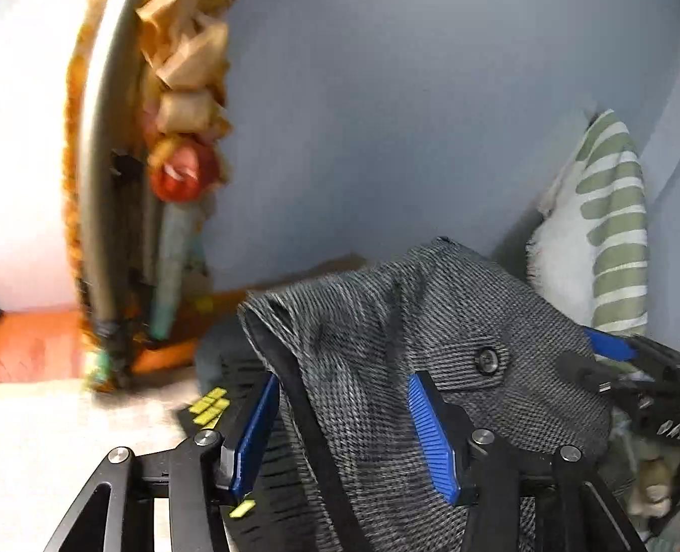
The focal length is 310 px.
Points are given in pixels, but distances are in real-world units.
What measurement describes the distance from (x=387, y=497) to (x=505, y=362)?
4.12 inches

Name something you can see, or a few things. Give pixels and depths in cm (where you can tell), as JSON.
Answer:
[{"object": "black button", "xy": [486, 361], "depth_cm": 15.5}, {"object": "green-and-white striped pillow", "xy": [612, 245]}, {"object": "pants", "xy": [431, 366]}]

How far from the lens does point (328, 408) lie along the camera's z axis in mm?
118

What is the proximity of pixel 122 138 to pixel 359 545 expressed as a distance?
7.89 inches

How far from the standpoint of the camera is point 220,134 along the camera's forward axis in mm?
134

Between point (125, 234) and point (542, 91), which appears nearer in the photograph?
point (125, 234)

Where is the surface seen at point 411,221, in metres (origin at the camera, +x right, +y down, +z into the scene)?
(0.080, -0.062, 0.338)

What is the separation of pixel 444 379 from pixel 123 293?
190 mm

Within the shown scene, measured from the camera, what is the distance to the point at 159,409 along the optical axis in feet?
0.597

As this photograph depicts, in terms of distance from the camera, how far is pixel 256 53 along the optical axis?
15.4 cm

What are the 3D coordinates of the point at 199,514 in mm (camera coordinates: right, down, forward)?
(-30, 49, 45)

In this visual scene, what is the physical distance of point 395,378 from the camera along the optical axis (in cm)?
14.4

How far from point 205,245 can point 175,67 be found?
170mm

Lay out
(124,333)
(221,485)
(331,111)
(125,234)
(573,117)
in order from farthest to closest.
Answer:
(573,117), (331,111), (124,333), (125,234), (221,485)

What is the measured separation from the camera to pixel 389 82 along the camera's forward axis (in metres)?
0.205

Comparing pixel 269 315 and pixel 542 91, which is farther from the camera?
pixel 542 91

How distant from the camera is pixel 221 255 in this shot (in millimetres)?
258

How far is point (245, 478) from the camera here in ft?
0.210
